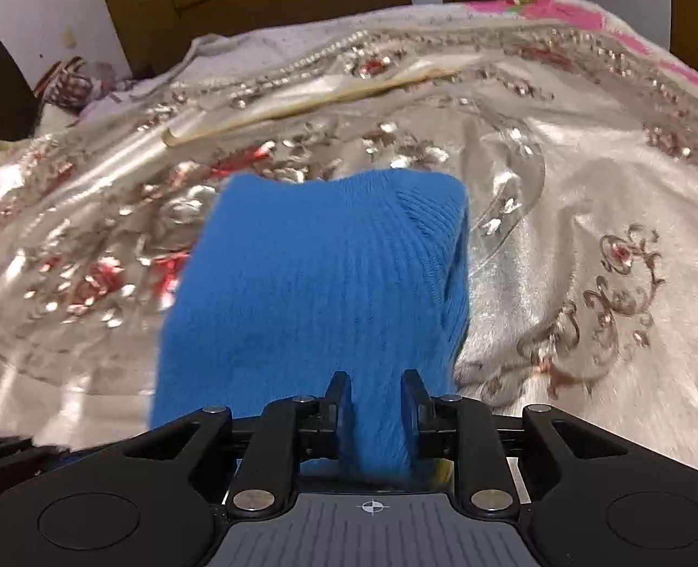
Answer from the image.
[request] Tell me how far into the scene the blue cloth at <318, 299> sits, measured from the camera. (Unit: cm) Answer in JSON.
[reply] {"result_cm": 20.9}
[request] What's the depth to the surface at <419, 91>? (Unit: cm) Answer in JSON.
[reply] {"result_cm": 47.2}
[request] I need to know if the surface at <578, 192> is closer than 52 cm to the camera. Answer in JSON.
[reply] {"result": true}
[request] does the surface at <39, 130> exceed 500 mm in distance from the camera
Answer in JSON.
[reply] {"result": true}
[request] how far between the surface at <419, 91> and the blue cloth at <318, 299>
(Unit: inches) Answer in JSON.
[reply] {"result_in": 14.9}
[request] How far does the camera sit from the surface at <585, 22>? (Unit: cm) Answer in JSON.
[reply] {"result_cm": 66.3}
